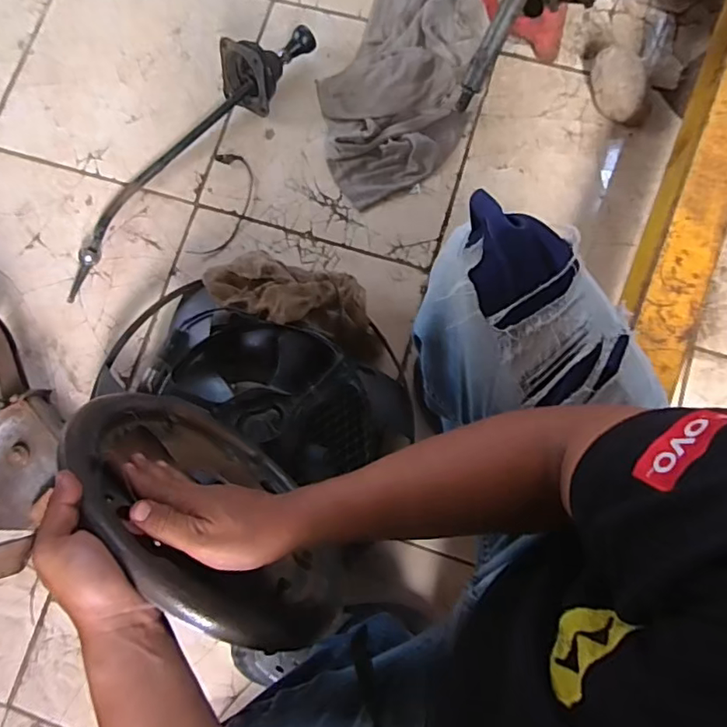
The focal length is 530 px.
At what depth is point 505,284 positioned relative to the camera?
0.410 meters

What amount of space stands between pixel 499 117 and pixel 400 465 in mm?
709

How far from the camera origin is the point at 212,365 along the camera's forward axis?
2.461 ft

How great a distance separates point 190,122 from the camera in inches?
33.71

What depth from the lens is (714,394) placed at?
2.598 ft

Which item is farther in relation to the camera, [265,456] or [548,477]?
[265,456]

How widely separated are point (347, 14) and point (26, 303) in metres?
0.719

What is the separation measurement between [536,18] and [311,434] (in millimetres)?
743

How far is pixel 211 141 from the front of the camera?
851mm

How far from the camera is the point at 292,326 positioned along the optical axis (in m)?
0.720

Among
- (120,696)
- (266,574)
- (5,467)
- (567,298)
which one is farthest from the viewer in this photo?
(5,467)

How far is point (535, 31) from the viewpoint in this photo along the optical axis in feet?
2.790

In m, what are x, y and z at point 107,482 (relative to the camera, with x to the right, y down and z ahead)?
(-0.204, 0.094, 0.413)

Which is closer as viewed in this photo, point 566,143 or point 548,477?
point 548,477

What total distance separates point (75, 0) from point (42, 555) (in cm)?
97.6

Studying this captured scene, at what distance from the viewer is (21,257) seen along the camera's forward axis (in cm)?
81.4

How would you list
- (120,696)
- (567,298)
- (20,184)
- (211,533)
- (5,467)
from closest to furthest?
(120,696) < (211,533) < (567,298) < (5,467) < (20,184)

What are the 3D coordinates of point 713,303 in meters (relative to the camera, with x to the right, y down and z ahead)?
(0.522, -0.092, 0.827)

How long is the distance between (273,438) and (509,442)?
1.236 ft

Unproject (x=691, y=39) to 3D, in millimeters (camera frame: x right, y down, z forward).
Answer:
(529, -527, 872)

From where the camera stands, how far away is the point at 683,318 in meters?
0.660

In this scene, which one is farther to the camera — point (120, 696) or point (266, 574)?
point (266, 574)

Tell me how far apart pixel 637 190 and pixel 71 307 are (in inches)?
35.76
